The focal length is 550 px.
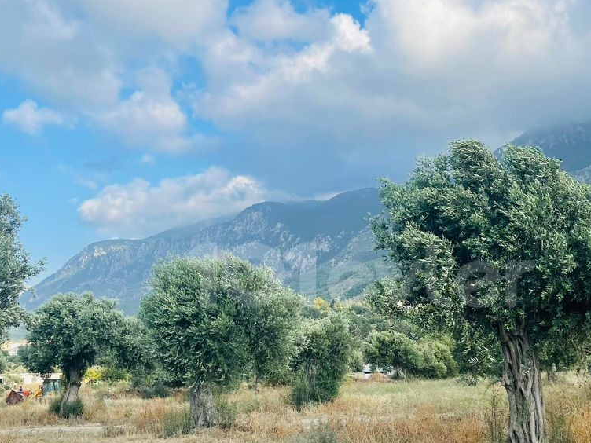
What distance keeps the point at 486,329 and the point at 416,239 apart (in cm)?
301

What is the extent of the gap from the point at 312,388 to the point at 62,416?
45.7 ft

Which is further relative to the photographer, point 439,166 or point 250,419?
point 250,419

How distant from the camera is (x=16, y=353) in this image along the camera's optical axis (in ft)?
124

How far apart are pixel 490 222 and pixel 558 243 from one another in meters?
1.57

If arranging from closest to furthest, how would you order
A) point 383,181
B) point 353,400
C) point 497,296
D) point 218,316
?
point 497,296, point 383,181, point 218,316, point 353,400

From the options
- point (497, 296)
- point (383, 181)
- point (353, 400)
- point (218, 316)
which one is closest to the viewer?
point (497, 296)

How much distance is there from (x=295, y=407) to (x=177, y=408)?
694cm

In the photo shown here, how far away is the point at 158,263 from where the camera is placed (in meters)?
24.8

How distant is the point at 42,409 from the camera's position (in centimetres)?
3477

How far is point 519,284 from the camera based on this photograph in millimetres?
11496

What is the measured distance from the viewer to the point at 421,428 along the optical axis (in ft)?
48.0

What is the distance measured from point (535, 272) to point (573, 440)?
4265mm

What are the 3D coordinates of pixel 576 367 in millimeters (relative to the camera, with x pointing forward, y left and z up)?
(15274, -8318, -4325)

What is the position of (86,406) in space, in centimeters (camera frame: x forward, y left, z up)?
(3435, 1254, -1131)

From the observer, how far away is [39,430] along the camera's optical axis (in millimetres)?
25748

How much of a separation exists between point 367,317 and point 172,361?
48327 millimetres

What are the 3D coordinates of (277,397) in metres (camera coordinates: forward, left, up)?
(33.64, 1.05, -10.86)

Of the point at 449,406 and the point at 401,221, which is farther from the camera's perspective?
the point at 449,406

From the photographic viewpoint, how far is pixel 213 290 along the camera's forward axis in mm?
22581

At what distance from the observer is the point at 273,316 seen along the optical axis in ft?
74.9

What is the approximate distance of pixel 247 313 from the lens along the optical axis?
2274 centimetres

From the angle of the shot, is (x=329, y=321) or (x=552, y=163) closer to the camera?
(x=552, y=163)
